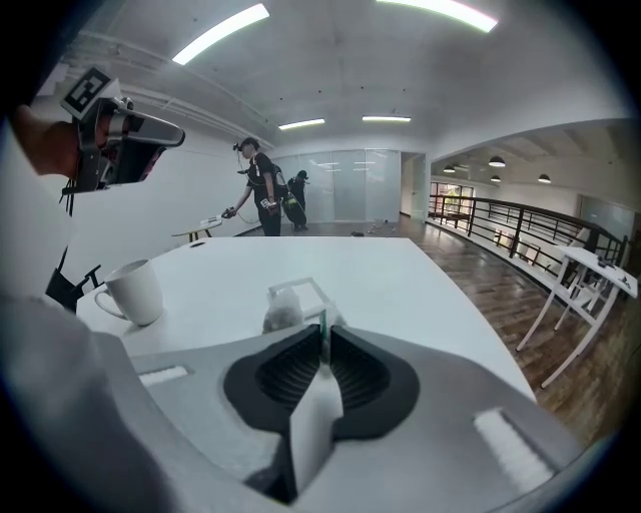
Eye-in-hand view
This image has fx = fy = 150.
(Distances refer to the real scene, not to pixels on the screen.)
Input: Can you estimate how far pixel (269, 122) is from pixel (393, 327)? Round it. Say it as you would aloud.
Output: Four hundred twenty-three centimetres.
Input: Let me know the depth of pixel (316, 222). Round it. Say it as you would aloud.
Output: Four hundred sixty-five centimetres.
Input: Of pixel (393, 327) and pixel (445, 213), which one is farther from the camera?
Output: Pixel (445, 213).
